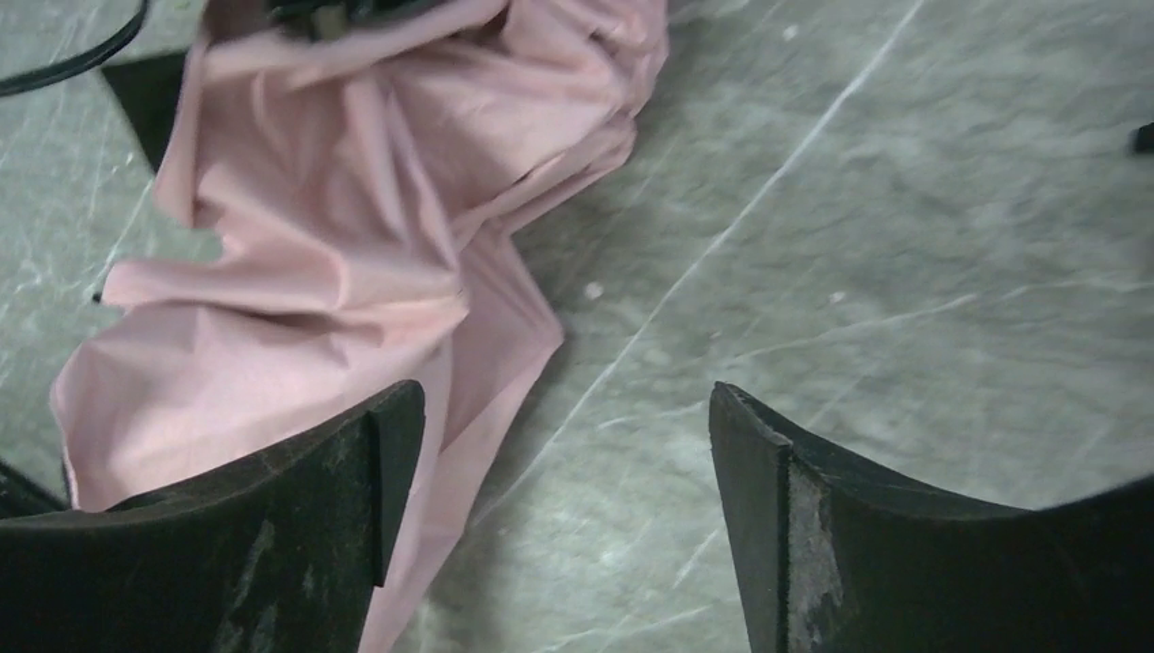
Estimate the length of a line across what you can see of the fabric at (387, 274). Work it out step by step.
Physical size ≈ 14.9 cm
Edges: (156, 182), (558, 343)
Apparent size = √((558 - 156)² + (343 - 182)²) = 433 px
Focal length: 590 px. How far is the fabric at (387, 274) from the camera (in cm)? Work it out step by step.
Distance = focal length × physical size / apparent size = 590 × 14.9 / 433 = 20.3 cm
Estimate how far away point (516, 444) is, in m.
0.264
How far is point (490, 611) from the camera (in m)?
0.264
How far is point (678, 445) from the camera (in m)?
0.242
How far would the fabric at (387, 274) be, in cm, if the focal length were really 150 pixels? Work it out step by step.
Distance = focal length × physical size / apparent size = 150 × 14.9 / 433 = 5.2 cm
